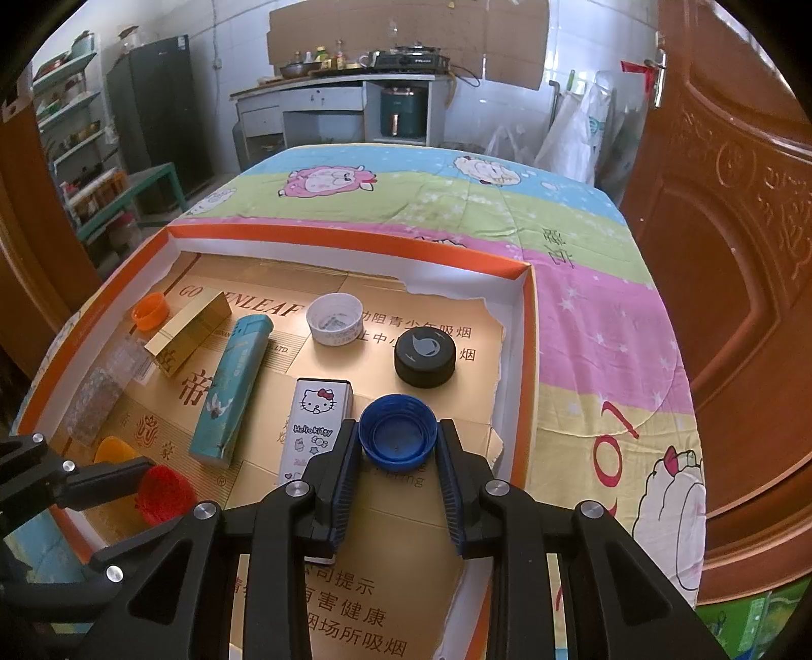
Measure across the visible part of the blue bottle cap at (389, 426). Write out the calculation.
Actual span ≈ 3.0 cm
Opposite edges: (364, 410), (429, 453)
Apparent span = √((429 - 364)² + (453 - 410)²) = 78 px
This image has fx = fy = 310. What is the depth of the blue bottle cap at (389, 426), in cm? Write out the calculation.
Depth = focal length × actual span / apparent span = 310 × 3.0 / 78 = 11.9 cm
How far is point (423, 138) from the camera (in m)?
1.342
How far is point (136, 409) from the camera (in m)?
0.134
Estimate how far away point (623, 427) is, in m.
0.135
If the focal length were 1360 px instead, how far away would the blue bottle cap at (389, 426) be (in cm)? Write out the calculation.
Depth = focal length × actual span / apparent span = 1360 × 3.0 / 78 = 52.3 cm
